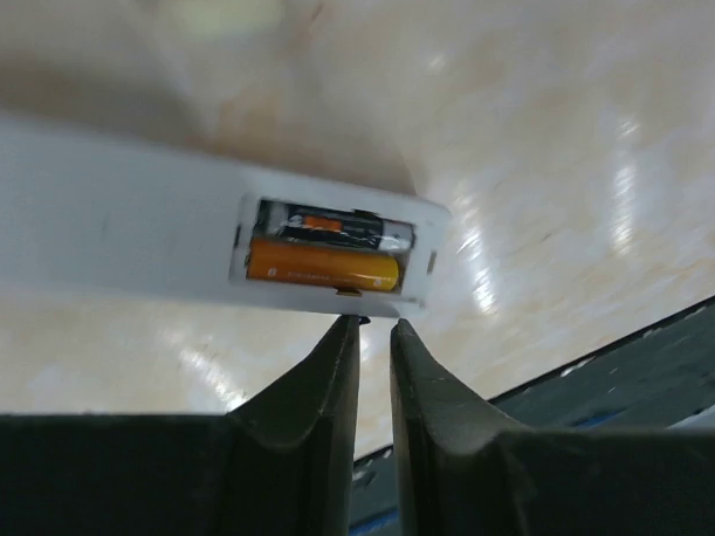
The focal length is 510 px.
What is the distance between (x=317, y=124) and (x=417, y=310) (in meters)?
0.065

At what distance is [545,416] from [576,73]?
0.194 m

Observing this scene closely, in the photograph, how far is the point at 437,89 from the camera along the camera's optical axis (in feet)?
0.459

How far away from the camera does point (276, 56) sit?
0.123 m

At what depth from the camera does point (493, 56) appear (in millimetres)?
138

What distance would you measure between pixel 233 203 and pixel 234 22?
0.136ft

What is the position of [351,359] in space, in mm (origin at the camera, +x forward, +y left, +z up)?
(118, 1, -21)

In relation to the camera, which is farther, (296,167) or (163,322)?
(163,322)

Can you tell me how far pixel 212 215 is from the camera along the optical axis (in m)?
0.125

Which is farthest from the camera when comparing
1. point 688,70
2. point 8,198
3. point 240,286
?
point 688,70

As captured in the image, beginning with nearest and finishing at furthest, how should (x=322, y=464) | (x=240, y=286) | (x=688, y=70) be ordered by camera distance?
(x=322, y=464) → (x=240, y=286) → (x=688, y=70)

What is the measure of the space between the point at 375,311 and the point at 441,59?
7.5cm

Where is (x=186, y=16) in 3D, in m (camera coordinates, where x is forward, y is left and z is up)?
(0.112, 0.038, 0.056)

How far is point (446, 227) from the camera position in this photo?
0.568ft

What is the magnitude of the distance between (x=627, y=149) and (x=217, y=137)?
0.138m

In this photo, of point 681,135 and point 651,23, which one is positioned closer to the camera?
point 651,23

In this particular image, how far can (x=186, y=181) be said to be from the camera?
0.396 feet

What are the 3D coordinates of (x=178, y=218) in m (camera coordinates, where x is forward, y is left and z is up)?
(0.122, 0.043, 0.012)

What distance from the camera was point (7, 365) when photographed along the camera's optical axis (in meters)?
0.159

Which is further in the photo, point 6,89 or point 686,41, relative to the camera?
point 686,41

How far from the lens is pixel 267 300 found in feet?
0.466

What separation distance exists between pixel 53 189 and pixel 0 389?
0.304 ft

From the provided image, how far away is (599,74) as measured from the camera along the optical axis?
5.96 inches
